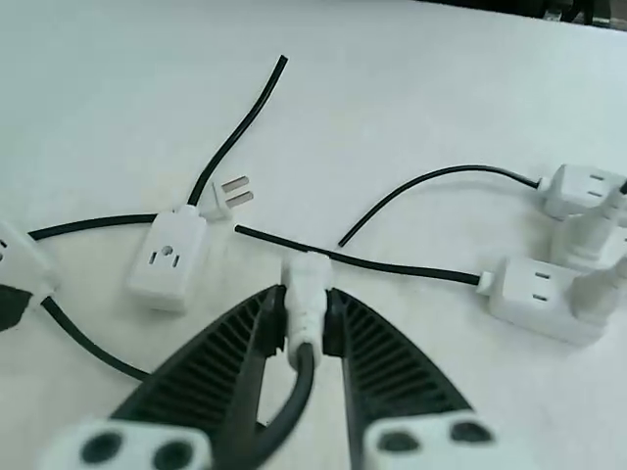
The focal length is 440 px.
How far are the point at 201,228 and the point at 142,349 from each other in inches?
2.62

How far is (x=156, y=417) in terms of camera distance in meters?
0.08

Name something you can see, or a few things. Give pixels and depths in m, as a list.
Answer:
- plug [311,269]: 0.135 m

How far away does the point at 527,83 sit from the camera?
0.30m

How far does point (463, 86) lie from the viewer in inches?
12.02

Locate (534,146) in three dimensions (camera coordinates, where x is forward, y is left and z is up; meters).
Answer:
(0.276, -0.140, 0.051)

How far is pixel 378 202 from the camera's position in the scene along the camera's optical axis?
0.26 metres

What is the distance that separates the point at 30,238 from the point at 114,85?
0.422ft

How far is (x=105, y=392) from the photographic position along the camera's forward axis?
21.2 cm

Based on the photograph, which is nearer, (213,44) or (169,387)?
(169,387)

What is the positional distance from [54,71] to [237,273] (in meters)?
0.23

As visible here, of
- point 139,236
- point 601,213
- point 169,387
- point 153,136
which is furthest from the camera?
point 153,136

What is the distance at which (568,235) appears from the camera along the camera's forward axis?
0.729 ft

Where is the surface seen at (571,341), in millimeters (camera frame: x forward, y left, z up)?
(211, -124, -53)

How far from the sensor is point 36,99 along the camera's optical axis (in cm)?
31.7

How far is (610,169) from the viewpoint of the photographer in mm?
266

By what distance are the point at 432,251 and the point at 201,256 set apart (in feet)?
0.41

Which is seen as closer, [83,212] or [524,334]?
[524,334]
